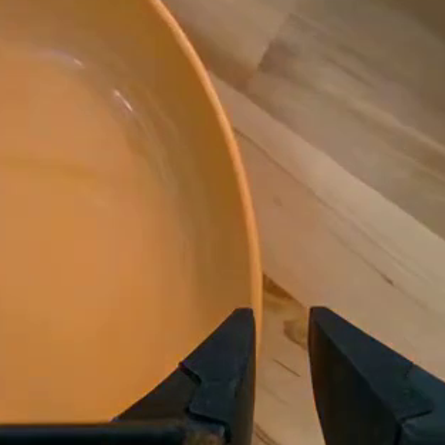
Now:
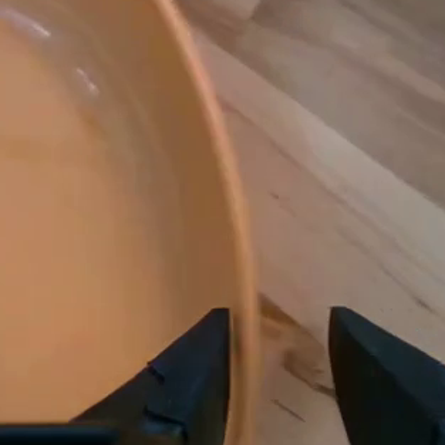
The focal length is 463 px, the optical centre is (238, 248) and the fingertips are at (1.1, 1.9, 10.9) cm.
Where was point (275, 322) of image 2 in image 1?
[276, 298]
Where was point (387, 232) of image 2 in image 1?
[360, 227]
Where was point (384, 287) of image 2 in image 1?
[359, 269]
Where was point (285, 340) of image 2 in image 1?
[284, 312]
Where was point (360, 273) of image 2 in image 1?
[340, 258]
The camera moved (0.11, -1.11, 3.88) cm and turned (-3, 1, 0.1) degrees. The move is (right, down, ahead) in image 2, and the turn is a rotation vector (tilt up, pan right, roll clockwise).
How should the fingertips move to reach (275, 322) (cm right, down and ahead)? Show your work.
Match in image 1: (276, 298)
Lens distortion: small
Corrected for the turn = (276, 298) rotated by (3, -1, -0.1) degrees = (268, 273)
Parallax in y = 273 - 322 = -49 px
Pixels from centre = 273 - 248 = 25 px
Depth = (focal length · move down - pixels from centre · move ahead) / parallax = (463 · (-1.11) - 25 · 3.88) / (-49) = (-513.93 - 97) / (-49) = -610.93 / (-49) = 12.5 cm
Right of the camera = (x - centre x) · depth / focal length = (275 - 238) · 12.5 / 463 = 1.0 cm
Down from the camera = (y - centre y) · depth / focal length = (322 - 248) · 12.5 / 463 = 2.0 cm
Offset = (right, down, depth) - fingertips = (1.0, 2.0, 12.5) - (1.1, 1.9, 10.9) = (-0.1, 0.1, 1.6) cm
Between the fingers? maybe
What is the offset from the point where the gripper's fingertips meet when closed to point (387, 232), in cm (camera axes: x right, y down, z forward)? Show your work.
Match in image 1: (360, 227)
Lens distortion: small
Corrected for the turn = (360, 227) rotated by (3, -1, -0.1) degrees = (352, 203)
Parallax in x = 352 - 387 = -35 px
Pixels from centre = 352 - 238 = 114 px
Depth = (focal length · move right - pixels from centre · move ahead) / parallax = (463 · 0.11 - 114 · 3.88) / (-35) = (50.93 - 442.32) / (-35) = -391.39 / (-35) = 11.2 cm
Right of the camera = (x - centre x) · depth / focal length = (387 - 238) · 11.2 / 463 = 3.6 cm
Down from the camera = (y - centre y) · depth / focal length = (232 - 248) · 11.2 / 463 = -0.4 cm
Offset = (right, down, depth) - fingertips = (3.6, -0.4, 11.2) - (1.1, 1.9, 10.9) = (2.5, -2.3, 0.3) cm
Between the fingers? no
